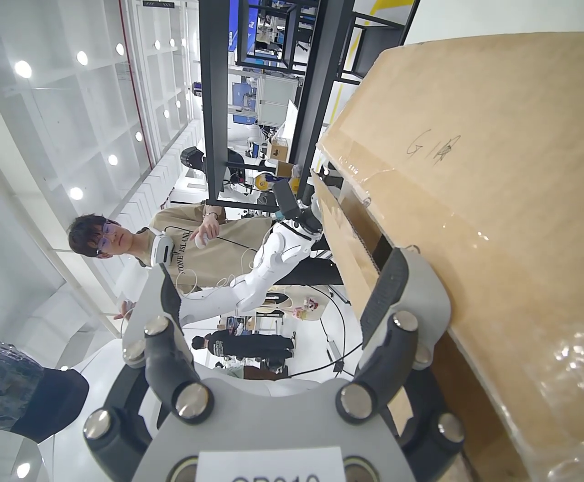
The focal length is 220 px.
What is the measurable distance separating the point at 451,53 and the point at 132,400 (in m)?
0.237

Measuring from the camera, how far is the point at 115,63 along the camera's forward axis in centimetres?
374.7

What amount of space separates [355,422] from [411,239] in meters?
0.085

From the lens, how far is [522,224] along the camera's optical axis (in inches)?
2.70

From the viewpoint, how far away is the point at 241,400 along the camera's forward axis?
0.058m

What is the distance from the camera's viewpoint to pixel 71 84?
306.9cm

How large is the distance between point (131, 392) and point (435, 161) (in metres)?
0.163

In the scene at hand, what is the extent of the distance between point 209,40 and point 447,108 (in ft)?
2.176

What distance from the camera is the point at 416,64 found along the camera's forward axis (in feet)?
0.517

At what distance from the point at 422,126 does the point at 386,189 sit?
0.144 feet

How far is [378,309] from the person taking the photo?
84mm

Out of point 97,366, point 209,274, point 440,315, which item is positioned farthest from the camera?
point 209,274

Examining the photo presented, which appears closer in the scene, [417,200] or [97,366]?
[417,200]

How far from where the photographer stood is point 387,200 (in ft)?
0.437

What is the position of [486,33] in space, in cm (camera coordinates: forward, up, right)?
(25.9, 28.2, 27.2)

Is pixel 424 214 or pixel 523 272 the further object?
pixel 424 214

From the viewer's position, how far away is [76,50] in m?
2.976

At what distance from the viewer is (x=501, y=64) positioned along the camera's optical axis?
93 millimetres

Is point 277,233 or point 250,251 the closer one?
point 277,233

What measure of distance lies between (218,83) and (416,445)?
2.747 feet

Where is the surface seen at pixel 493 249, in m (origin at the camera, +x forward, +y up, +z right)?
(0.075, -0.004, 0.073)

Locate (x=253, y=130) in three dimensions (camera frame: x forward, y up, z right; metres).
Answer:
(1.625, 0.800, -0.248)

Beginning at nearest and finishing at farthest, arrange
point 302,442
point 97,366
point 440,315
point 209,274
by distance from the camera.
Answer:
1. point 302,442
2. point 440,315
3. point 97,366
4. point 209,274
